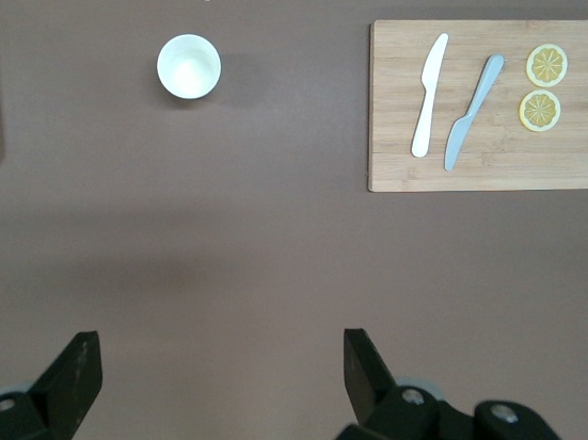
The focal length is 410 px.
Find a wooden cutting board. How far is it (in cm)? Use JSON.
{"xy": [504, 156], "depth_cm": 58.5}
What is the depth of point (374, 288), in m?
0.61
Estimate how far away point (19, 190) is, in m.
0.59
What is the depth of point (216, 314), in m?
0.61
